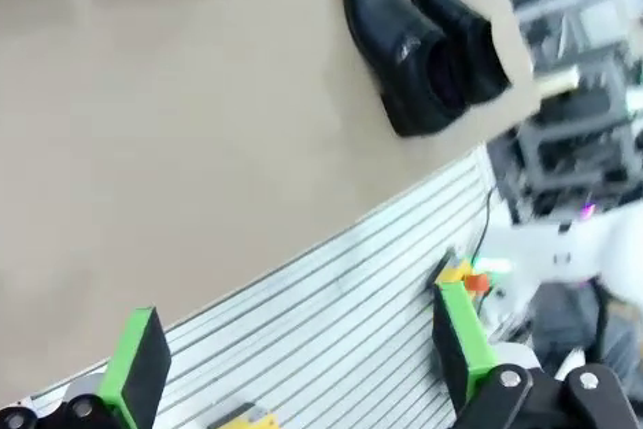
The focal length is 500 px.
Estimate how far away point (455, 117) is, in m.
0.655
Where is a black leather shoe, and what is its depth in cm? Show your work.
Position in the image: (406, 50)
Edges: (362, 56), (433, 24)
Apparent span = sqrt((433 - 362)^2 + (56 - 24)^2) = 78 px
True span: about 10.4 cm
Depth = focal length * true span / apparent span = 500 * 10.4 / 78 = 66.7 cm
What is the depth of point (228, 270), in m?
0.491
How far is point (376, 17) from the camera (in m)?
0.630
